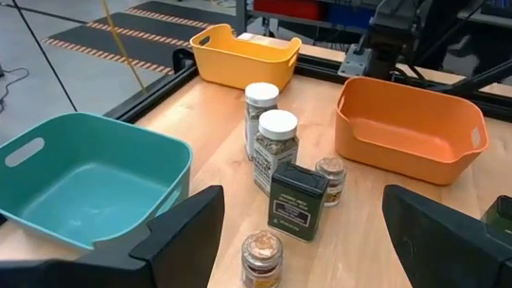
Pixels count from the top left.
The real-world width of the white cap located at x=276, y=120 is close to 4 cm.
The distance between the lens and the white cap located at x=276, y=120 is 37 cm.
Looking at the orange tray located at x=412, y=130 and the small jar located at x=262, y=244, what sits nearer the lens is the small jar.
